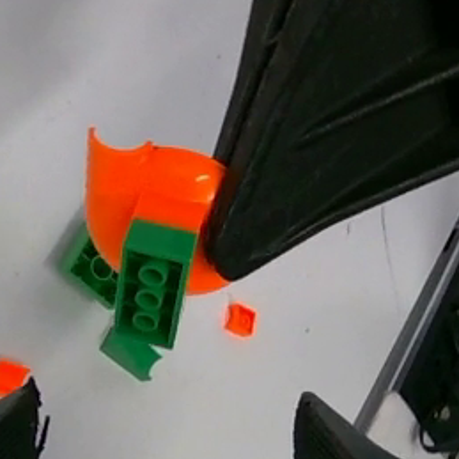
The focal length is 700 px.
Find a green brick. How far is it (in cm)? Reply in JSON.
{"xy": [160, 252], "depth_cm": 15.4}
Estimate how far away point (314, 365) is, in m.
0.474
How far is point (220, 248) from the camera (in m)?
0.163
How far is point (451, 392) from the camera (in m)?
0.547
